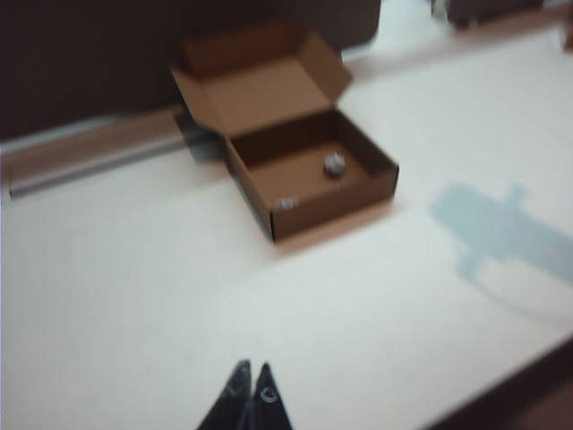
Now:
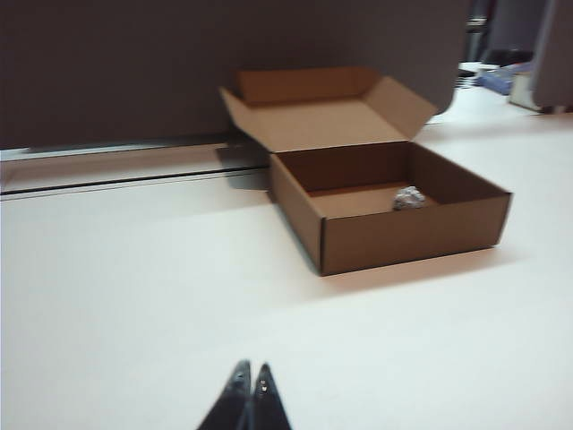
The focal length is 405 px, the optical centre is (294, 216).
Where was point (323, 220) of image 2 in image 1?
[270, 210]
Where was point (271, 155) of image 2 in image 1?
[225, 138]
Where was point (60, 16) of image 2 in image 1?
[10, 26]
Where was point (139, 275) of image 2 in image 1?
[148, 258]
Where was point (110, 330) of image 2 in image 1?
[143, 303]
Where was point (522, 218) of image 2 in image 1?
[416, 167]
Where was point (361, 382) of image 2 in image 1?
[302, 315]
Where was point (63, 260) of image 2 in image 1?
[88, 253]
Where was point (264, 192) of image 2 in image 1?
[223, 163]
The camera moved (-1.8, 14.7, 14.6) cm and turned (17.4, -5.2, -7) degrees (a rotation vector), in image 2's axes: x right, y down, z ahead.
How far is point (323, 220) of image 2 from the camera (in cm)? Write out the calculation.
In image 1: (270, 210)
Lens distortion: small
Corrected for the turn = (270, 210) rotated by (-17.4, 5.2, 7) degrees = (300, 335)
Disparity in y = 335 - 220 = 115 px
Pixels from centre = 335 - 216 = 119 px
Depth = (focal length * move down - pixels from centre * move ahead) / disparity = (405 * 14.7 - 119 * 14.6) / 115 = (5953.5 - 1737.4) / 115 = 4216.1 / 115 = 36.7 cm
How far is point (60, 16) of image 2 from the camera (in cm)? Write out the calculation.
In image 1: (10, 26)
Lens distortion: small
Corrected for the turn = (10, 26) rotated by (-17.4, 5.2, 7) degrees = (99, 141)
Disparity in y = 141 - 16 = 125 px
Pixels from centre = 141 - 216 = -75 px
Depth = (focal length * move down - pixels from centre * move ahead) / disparity = (405 * 14.7 - (-75) * 14.6) / 125 = (5953.5 - (-1095)) / 125 = 7048.5 / 125 = 56.4 cm
